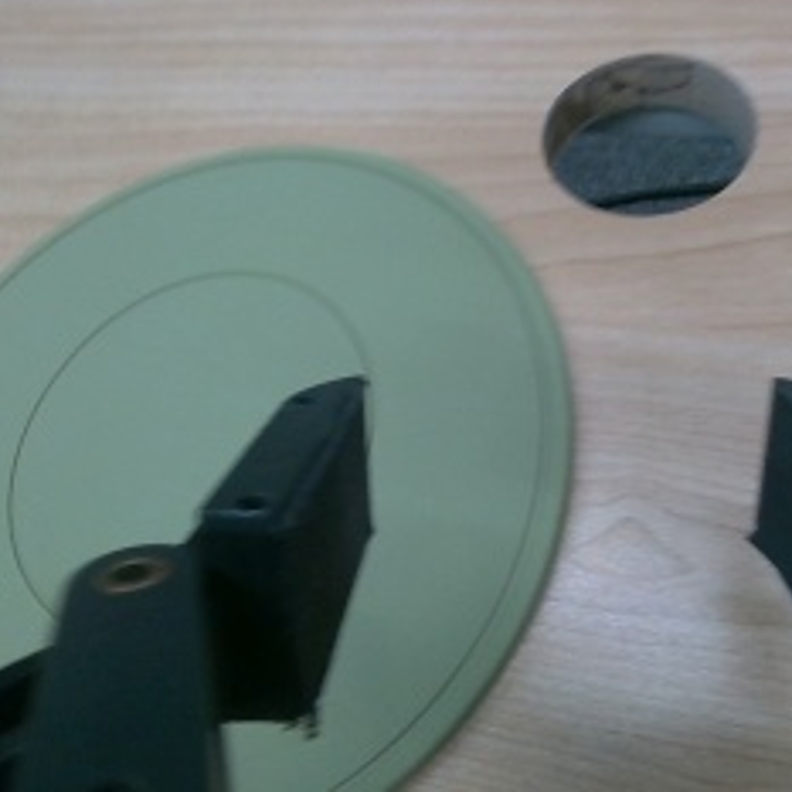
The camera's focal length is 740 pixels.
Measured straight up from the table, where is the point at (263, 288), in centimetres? about 0.0 centimetres
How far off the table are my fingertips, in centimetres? about 3.3 centimetres
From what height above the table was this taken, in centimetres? about 13.7 centimetres
